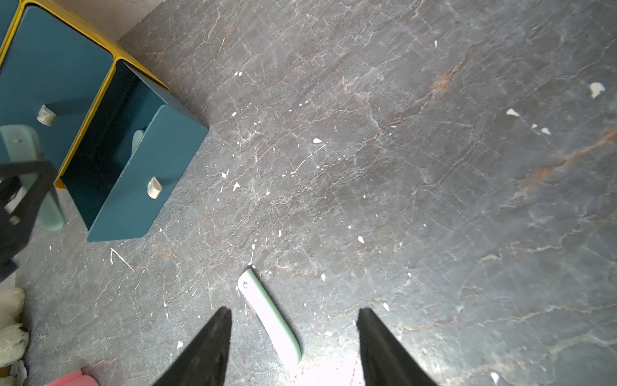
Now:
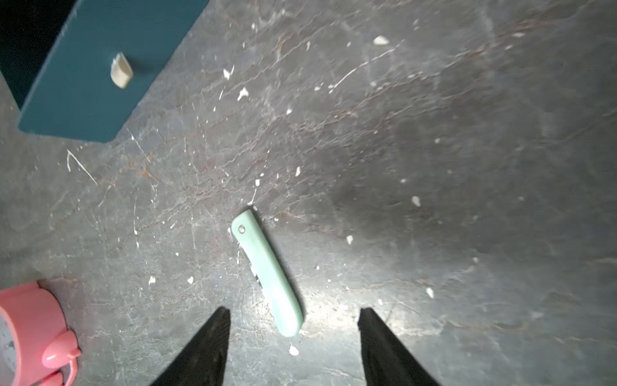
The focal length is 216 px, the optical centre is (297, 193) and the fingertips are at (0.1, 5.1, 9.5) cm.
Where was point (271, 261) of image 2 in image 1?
[271, 306]
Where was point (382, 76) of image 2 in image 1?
[322, 161]
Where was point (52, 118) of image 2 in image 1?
[108, 228]
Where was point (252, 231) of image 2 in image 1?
[253, 285]
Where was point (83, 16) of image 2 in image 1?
[133, 162]
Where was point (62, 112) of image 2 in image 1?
[115, 223]
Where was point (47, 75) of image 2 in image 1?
[108, 203]
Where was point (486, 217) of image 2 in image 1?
[407, 242]
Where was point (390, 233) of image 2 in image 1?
[349, 266]
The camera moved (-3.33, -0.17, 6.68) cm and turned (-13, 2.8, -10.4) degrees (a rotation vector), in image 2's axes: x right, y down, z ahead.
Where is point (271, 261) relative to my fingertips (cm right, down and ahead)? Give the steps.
Same point in image 1: (271, 306)
Lens distortion: small
With the camera's turn undone = (271, 306) rotated by (13, -2.8, 10.4) degrees = (248, 243)
Shift in x = 248 - 271 = -23 px
Pixels from centre = 248 - 297 = -49 px
Depth = (focal length * move right - pixels from centre * move ahead) / shift = (216 * (-3.33) - (-49) * 6.68) / (-23) = (-719.28 - (-327.32)) / (-23) = -391.96 / (-23) = 17.0 cm
Right of the camera: about -2.0 cm
Down from the camera: about 5.0 cm
Offset = (right, down, depth) - fingertips = (-2.0, 5.0, 17.0) - (0.1, 5.1, 9.5) = (-2.1, -0.1, 7.5) cm
Would the fingertips close on that exact spot? no
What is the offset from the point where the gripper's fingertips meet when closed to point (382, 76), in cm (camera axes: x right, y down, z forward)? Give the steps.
Same point in image 1: (322, 161)
Lens distortion: small
With the camera's turn undone = (322, 161) rotated by (13, -2.8, 10.4) degrees = (323, 113)
Shift in x = 323 - 382 = -59 px
Pixels from centre = 323 - 297 = 26 px
Depth = (focal length * move right - pixels from centre * move ahead) / shift = (216 * (-3.33) - 26 * 6.68) / (-59) = (-719.28 - 173.68) / (-59) = -892.96 / (-59) = 15.1 cm
Right of the camera: about 6.0 cm
Down from the camera: about -7.7 cm
Offset = (right, down, depth) - fingertips = (6.0, -7.7, 15.1) - (0.1, 5.1, 9.5) = (5.9, -12.8, 5.6) cm
Would the fingertips close on that exact spot? no
